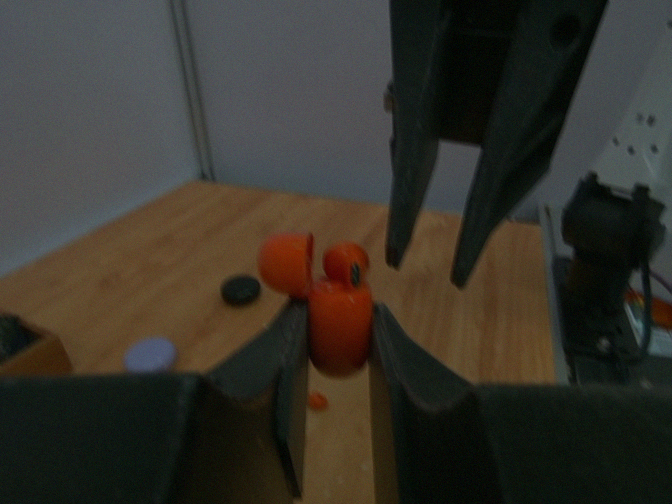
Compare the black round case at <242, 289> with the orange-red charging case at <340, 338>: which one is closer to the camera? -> orange-red charging case
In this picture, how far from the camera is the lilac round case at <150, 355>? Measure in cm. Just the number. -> 39.9
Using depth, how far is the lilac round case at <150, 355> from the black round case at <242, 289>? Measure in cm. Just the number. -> 13.2
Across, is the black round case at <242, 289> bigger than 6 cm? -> no
